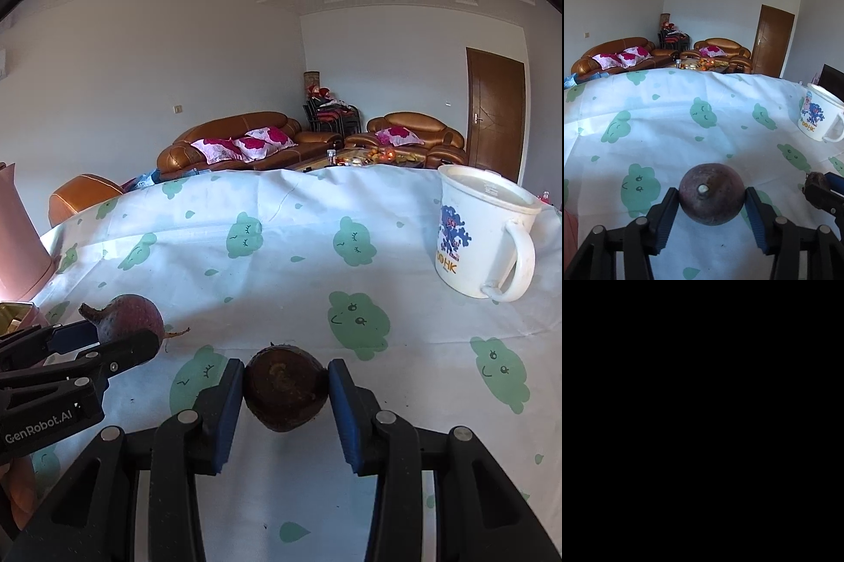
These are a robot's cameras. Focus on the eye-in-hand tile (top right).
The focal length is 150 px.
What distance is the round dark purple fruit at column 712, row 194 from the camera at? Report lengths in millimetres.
97 millimetres
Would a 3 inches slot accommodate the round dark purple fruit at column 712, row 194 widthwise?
yes
